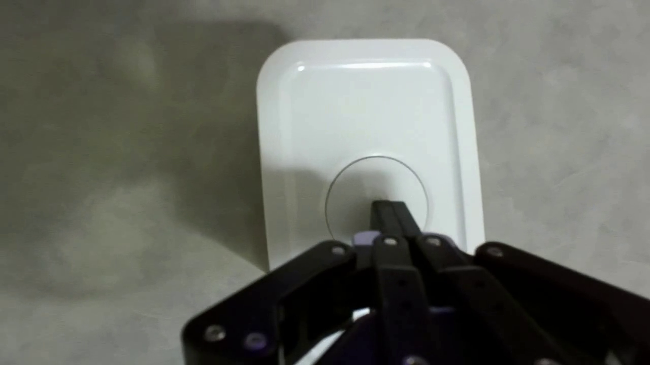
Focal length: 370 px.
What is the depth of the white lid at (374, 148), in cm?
17.7
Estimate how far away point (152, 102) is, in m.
0.306
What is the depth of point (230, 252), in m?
0.318
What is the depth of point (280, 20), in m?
0.328
